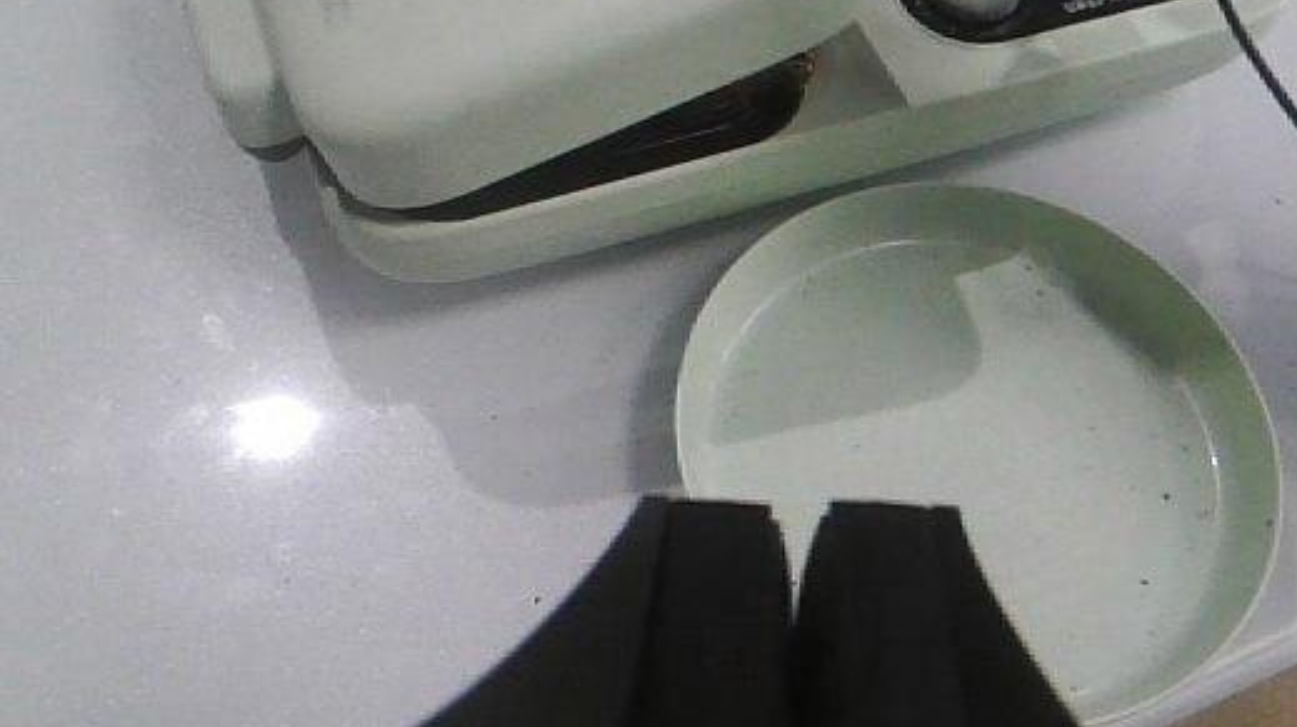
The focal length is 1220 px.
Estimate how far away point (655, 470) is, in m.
0.374
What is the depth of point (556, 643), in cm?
8.7
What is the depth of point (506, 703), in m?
0.079
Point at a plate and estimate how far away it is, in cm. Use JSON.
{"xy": [925, 343], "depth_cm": 40.5}
